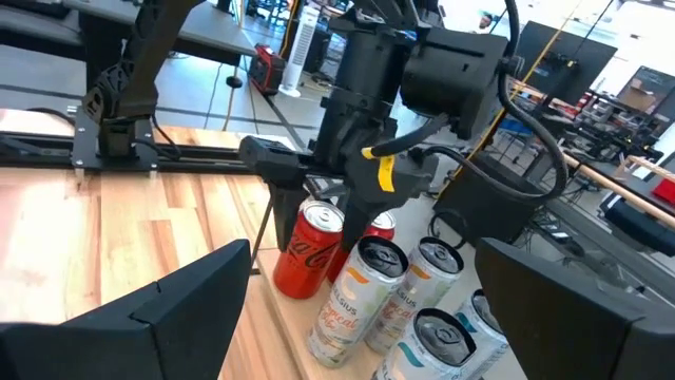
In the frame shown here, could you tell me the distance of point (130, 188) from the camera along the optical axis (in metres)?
0.566

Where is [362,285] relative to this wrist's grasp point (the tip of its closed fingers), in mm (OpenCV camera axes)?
(15, 70, 212)

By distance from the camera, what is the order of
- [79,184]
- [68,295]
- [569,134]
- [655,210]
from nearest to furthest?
[68,295] < [79,184] < [655,210] < [569,134]

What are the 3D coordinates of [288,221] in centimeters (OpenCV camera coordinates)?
(-4.2, 2.6, 30.9)

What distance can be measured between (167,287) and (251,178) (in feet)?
2.174

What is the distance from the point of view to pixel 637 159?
2.170 m

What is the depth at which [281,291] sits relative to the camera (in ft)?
1.465

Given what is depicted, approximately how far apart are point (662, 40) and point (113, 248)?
593.3cm

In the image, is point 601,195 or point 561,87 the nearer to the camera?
point 561,87

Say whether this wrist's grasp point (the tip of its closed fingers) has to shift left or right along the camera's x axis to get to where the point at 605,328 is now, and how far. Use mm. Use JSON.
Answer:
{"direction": "right", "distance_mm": 38}

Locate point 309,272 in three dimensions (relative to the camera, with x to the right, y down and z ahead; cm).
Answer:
(-3.0, 9.8, 41.4)

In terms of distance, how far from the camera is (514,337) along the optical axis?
0.088m

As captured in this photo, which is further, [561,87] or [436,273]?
[561,87]

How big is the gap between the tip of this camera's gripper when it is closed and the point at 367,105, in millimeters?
196

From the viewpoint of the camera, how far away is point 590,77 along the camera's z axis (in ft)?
7.508

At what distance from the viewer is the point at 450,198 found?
2.563 meters

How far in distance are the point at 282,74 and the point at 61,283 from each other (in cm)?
338.4

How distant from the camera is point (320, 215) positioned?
15.92 inches

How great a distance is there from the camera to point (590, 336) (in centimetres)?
6.4

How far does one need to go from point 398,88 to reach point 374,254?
15.6 cm

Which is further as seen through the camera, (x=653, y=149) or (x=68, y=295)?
(x=653, y=149)

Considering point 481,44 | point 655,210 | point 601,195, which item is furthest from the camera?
point 601,195

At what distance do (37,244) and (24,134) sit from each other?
239 millimetres

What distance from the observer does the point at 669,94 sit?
405.6 cm

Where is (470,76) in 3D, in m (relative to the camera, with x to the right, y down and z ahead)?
(0.095, -0.080, 0.237)

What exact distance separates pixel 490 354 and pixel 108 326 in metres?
0.335

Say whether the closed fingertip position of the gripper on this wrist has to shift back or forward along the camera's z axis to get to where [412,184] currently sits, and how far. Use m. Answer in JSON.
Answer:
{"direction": "forward", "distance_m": 0.159}
